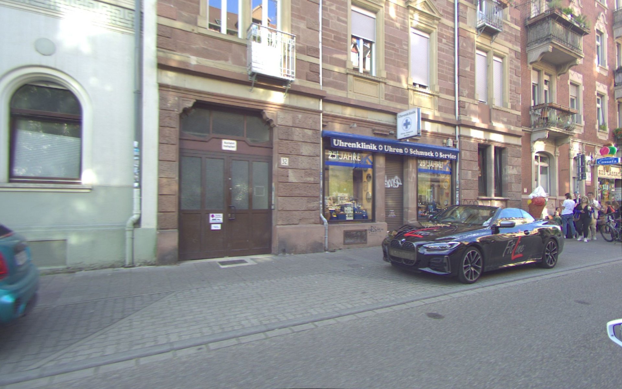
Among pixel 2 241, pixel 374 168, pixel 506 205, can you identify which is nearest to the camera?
pixel 2 241

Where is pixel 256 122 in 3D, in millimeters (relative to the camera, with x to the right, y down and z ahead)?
(-1678, -2097, 9372)

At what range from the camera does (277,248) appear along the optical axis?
8023 millimetres

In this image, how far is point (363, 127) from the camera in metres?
9.73

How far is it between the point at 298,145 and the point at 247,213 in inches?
84.1

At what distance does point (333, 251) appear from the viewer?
8585 mm

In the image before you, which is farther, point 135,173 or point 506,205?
point 506,205

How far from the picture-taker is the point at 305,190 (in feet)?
27.8

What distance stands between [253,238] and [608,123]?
22.3m

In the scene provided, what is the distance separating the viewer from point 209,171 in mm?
7476

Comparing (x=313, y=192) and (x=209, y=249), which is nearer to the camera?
(x=209, y=249)

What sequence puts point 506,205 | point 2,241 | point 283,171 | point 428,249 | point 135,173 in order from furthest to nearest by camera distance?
1. point 506,205
2. point 283,171
3. point 135,173
4. point 428,249
5. point 2,241

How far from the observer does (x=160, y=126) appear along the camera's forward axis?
6740mm

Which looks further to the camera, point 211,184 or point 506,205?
point 506,205

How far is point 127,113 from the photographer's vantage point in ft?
21.6

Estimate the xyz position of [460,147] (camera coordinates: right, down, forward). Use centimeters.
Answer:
(539, -175, 1170)

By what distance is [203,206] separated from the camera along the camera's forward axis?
24.3 feet

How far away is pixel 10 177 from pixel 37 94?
15.1 ft

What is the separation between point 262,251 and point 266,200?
1.24m

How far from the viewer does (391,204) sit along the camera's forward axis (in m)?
10.5

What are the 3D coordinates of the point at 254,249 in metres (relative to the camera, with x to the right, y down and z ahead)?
(-1.47, 1.27, 7.97)

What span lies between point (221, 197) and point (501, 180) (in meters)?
11.4

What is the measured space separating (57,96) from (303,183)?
7.63 metres
